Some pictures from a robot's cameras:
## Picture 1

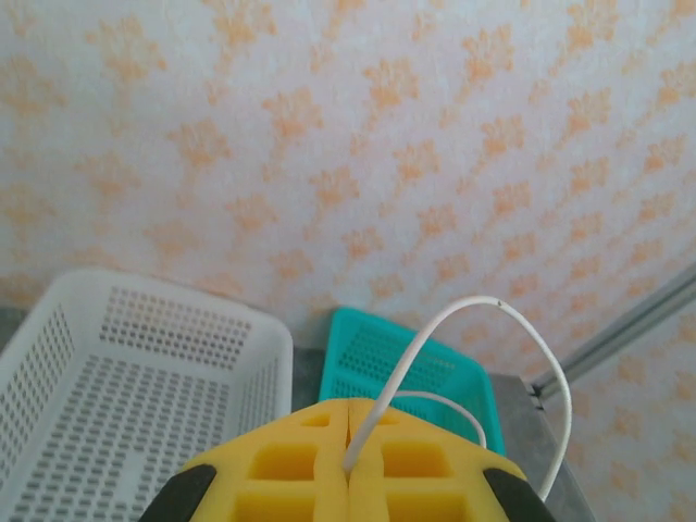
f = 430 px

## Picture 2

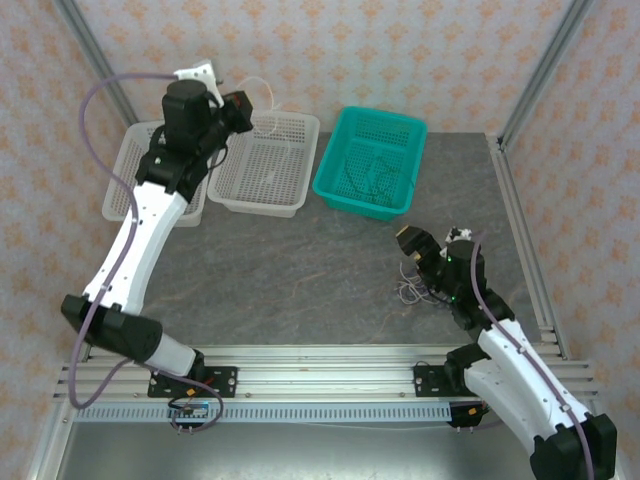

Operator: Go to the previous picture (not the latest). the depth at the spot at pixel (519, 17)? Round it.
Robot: 37 centimeters.
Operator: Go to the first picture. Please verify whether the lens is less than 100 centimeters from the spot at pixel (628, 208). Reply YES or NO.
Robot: YES.
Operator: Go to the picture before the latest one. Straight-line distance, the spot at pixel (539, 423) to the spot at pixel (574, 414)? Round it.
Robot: 10 centimeters.
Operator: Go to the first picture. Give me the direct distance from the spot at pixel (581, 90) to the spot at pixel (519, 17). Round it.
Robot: 11 centimeters.
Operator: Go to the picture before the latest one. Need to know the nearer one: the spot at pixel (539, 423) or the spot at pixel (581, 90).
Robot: The spot at pixel (581, 90).
